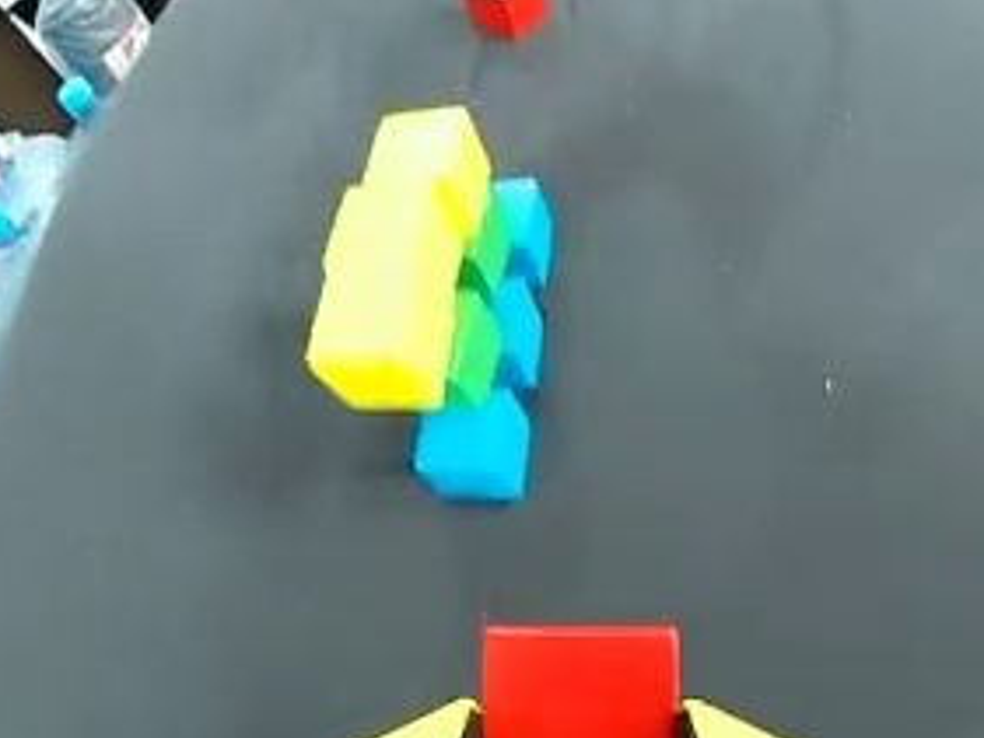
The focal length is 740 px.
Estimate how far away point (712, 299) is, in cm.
28.2
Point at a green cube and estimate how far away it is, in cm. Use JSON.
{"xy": [477, 348], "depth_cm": 23.5}
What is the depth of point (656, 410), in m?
0.269
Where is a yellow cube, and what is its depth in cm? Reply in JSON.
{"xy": [428, 145], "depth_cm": 21.6}
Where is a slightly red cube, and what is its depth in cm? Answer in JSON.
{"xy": [579, 697], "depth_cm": 11.0}
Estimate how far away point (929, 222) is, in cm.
27.8
